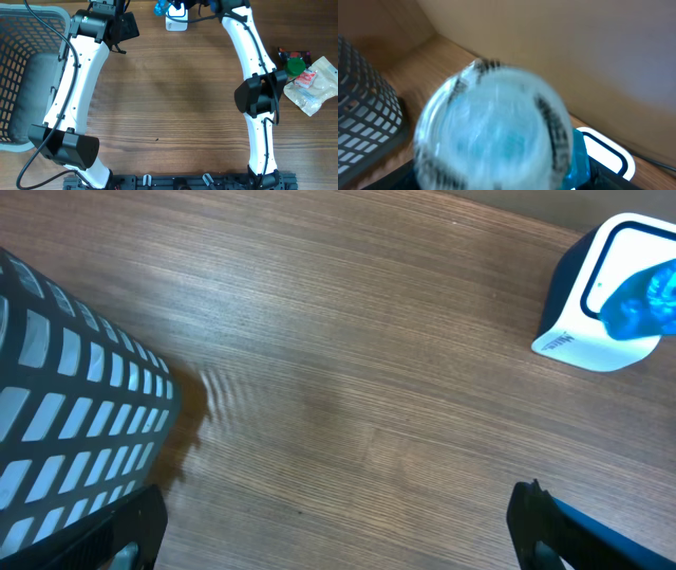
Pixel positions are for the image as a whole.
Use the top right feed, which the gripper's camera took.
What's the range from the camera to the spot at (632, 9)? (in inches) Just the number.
6
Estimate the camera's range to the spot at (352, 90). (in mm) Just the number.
321
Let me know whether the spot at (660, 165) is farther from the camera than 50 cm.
No
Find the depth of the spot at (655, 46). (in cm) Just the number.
17
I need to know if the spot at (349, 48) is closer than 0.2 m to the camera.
No
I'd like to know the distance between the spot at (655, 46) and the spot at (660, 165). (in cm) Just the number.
22
